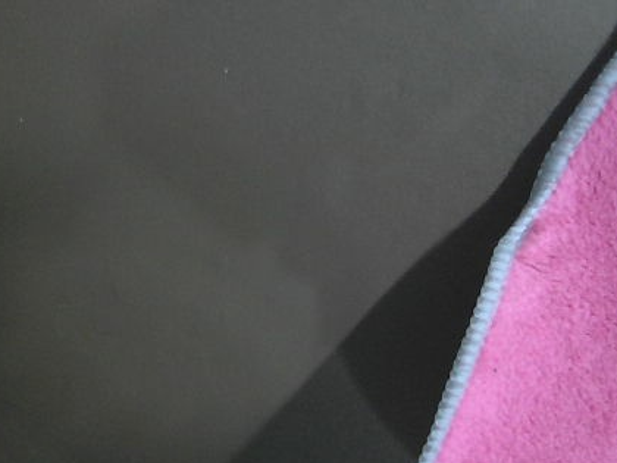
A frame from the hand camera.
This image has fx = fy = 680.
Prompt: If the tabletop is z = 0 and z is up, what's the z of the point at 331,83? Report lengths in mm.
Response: 0

